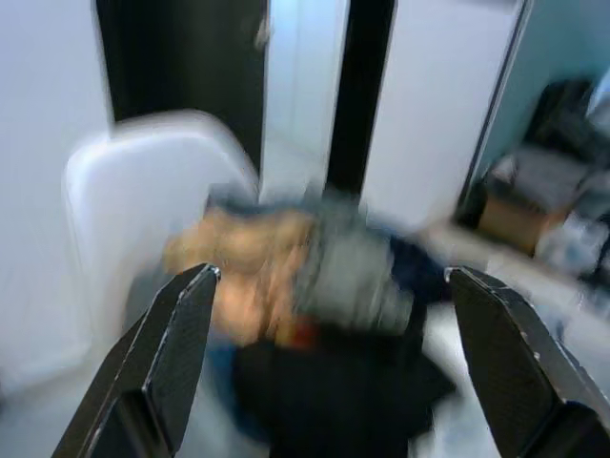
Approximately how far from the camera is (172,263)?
0.519m

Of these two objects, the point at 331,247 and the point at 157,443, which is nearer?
the point at 157,443

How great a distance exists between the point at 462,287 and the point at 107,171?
1.648ft

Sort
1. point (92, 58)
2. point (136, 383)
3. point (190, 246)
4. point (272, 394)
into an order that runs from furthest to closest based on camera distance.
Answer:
point (92, 58), point (190, 246), point (272, 394), point (136, 383)

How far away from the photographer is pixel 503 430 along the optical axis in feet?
0.266

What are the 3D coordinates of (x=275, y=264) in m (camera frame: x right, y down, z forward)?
(-0.039, 0.047, 0.493)

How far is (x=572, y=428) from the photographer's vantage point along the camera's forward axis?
6.7 cm

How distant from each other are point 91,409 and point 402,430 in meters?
0.341

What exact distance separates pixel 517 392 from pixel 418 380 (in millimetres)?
308

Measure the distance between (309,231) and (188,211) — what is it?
188 mm

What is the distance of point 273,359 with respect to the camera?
0.401 metres

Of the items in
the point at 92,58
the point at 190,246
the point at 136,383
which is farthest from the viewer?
the point at 92,58

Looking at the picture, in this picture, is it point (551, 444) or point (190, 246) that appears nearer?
point (551, 444)

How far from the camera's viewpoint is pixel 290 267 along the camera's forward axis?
0.490 meters

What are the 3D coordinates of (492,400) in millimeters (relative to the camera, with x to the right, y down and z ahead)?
(41, 38, 86)

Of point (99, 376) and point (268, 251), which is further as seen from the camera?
point (268, 251)

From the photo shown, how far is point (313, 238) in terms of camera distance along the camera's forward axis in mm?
526

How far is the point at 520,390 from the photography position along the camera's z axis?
0.076 metres

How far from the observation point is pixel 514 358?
78mm

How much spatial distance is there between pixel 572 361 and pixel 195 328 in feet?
0.258

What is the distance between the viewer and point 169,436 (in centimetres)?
7.6

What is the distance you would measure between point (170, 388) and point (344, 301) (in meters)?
0.365

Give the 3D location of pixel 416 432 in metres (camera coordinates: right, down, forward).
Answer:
(0.098, 0.182, 0.345)
